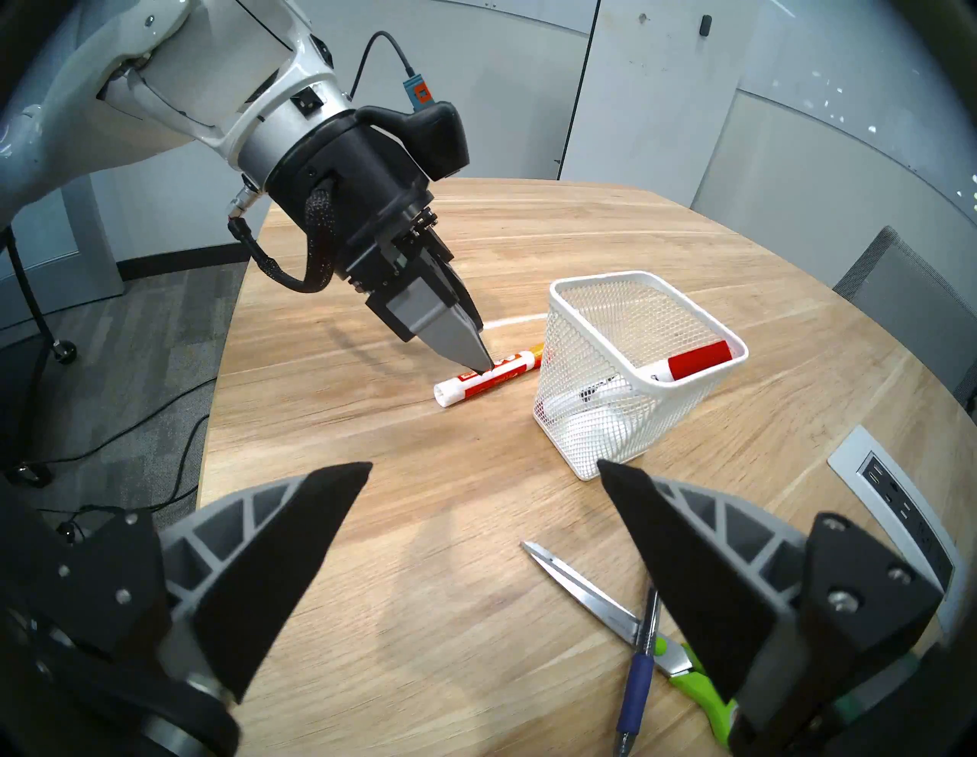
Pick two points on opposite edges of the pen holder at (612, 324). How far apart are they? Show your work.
Real span ≈ 13.3 cm
Edges: (538, 423), (680, 292)
Span in the image = √((680 - 538)² + (423 - 292)²) = 193 px
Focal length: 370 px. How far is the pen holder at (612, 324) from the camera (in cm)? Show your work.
Distance = focal length · real span / span in the image = 370 · 13.3 / 193 = 25.5 cm
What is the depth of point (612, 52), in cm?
162.4
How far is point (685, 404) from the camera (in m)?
0.20
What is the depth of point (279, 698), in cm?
13.6
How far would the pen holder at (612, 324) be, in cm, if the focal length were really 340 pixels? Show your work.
Distance = focal length · real span / span in the image = 340 · 13.3 / 193 = 23.4 cm
